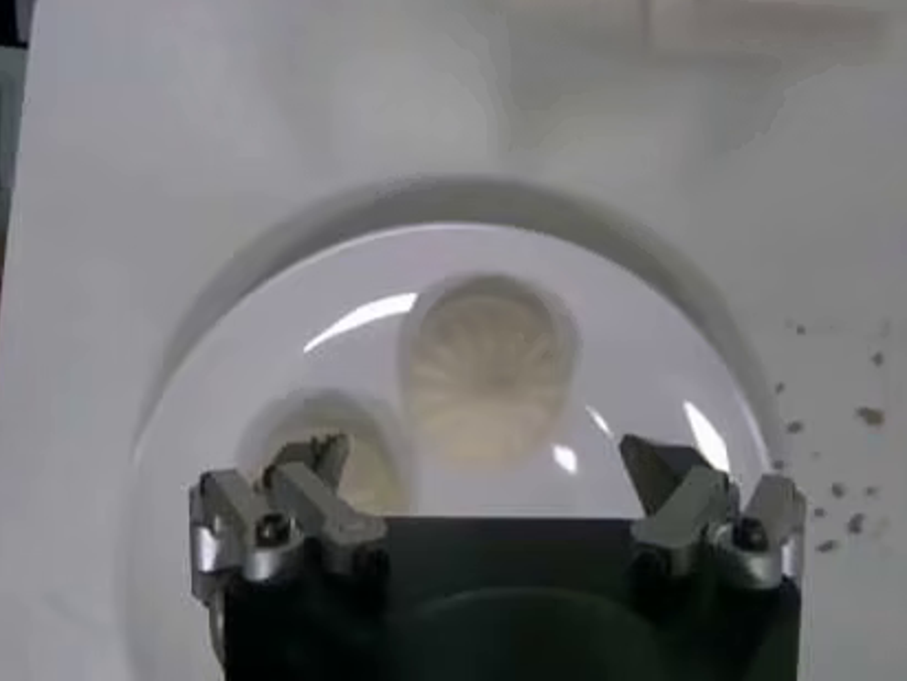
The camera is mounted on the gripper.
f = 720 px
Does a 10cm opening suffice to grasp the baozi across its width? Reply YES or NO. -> YES
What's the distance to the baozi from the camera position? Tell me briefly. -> 35.0cm, roughly.
